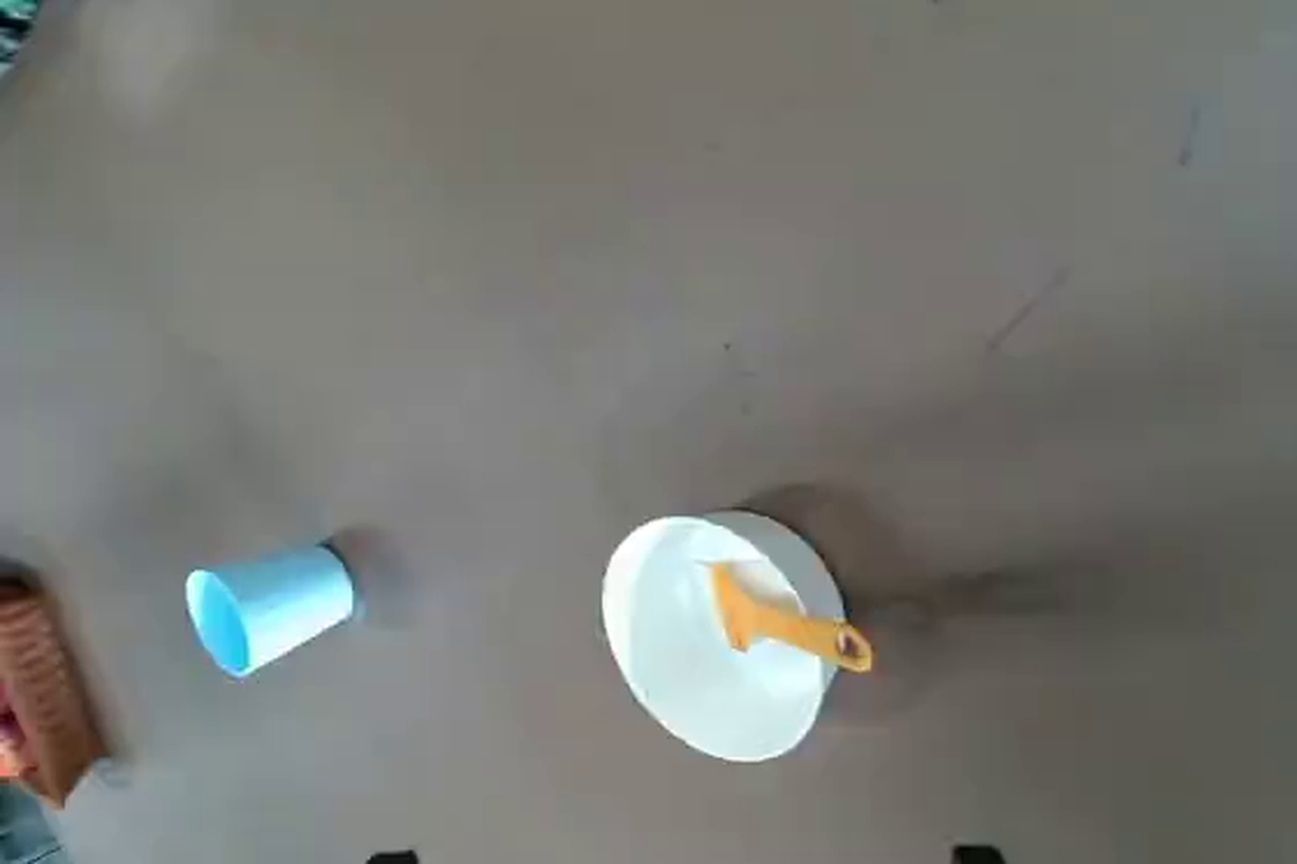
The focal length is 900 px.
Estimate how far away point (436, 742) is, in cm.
65.3
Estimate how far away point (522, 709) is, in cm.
58.0
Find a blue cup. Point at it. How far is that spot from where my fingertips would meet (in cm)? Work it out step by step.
Where the fingertips would meet: pixel (695, 853), depth ≈ 15.6 cm
Blue cup: pixel (265, 605), depth ≈ 57.6 cm
Ahead = object depth - fingertip depth = 57.6 - 15.6 = 42.0 cm
Right of the fingertips ≈ -30.1 cm
Down from the fingertips ≈ -1.1 cm
Total distance = √(ahead² + right² + down²) = √(42.0² + (-30.1)² + (-1.1)²) = 51.7 cm
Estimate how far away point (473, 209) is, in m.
0.458
